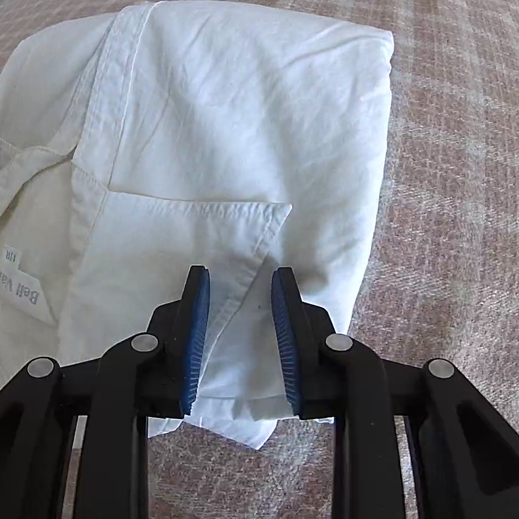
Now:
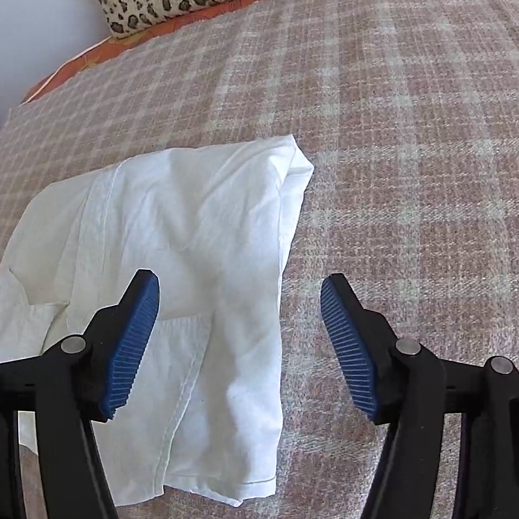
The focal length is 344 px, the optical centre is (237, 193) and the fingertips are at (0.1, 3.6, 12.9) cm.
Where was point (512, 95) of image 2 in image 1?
out of view
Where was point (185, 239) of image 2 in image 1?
[257, 103]
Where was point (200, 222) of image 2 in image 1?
[285, 89]
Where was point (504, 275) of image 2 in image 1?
out of view
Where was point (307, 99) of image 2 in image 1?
[382, 25]
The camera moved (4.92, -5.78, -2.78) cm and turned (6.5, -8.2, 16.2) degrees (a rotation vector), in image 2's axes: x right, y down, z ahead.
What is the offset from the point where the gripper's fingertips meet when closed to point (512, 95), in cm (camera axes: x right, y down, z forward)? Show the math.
Match in image 1: out of view, so can't triangulate
Estimated depth ~ 15.3 cm
Right of the camera ~ 16.8 cm
Down from the camera ~ -6.0 cm
Offset = (right, down, depth) - fingertips = (16.8, -6.0, 15.3) - (0.1, 3.6, 12.9) = (16.7, -9.6, 2.4) cm
Is that point where the fingertips would close? no
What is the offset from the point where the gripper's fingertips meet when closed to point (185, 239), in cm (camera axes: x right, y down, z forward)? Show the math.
Match in image 1: (257, 103)
Lens distortion: small
Without the rotation = (257, 103) rotated by (-6.5, 8.2, -16.2) degrees = (285, 133)
Parallax in y = 133 - 239 = -106 px
Pixels from centre = 133 - 193 = -60 px
Depth = (focal length * move down - pixels from centre * move ahead) / parallax = (344 * (-5.78) - (-60) * (-2.78)) / (-106) = (-1988.32 - 166.8) / (-106) = -2155.12 / (-106) = 20.3 cm
Right of the camera = (x - centre x) * depth / focal length = (185 - 237) * 20.3 / 344 = -3.1 cm
Down from the camera = (y - centre y) * depth / focal length = (239 - 193) * 20.3 / 344 = 2.7 cm
Offset = (right, down, depth) - fingertips = (-3.1, 2.7, 20.3) - (0.1, 3.6, 12.9) = (-3.2, -0.9, 7.4) cm
Is that point where the fingertips would close? no
